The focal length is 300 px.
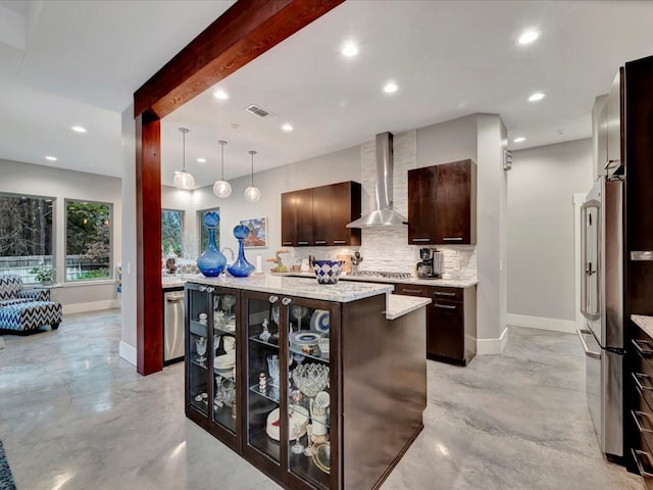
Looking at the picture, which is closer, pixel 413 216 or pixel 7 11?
pixel 7 11

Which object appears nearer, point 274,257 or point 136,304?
point 136,304

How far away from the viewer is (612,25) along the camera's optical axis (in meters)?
2.27

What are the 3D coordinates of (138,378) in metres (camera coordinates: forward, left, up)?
(3.14, 1.96, -1.39)

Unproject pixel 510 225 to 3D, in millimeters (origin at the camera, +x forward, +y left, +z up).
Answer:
(5137, -3148, 340)

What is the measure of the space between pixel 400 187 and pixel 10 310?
20.2 ft

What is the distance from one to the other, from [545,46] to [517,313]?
13.4 feet

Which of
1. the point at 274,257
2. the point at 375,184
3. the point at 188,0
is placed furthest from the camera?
the point at 274,257

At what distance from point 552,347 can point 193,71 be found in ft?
16.8

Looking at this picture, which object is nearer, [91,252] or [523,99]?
[523,99]

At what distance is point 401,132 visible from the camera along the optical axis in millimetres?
4441

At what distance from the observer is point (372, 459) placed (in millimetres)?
1640

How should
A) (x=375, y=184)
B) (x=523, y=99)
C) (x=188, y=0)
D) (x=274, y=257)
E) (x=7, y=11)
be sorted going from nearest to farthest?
(x=188, y=0), (x=7, y=11), (x=523, y=99), (x=375, y=184), (x=274, y=257)

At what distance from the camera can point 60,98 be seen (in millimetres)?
3361

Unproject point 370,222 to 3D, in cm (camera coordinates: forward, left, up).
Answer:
(433, -64, 33)

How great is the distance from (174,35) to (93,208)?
6162 millimetres

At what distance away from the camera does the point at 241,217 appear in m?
7.17

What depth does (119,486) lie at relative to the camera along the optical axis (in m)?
1.71

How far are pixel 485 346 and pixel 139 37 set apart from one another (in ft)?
15.5

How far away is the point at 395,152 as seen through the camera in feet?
14.9

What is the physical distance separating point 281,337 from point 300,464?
72cm

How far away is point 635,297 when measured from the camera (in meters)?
1.76

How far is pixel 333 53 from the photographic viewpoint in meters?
2.56
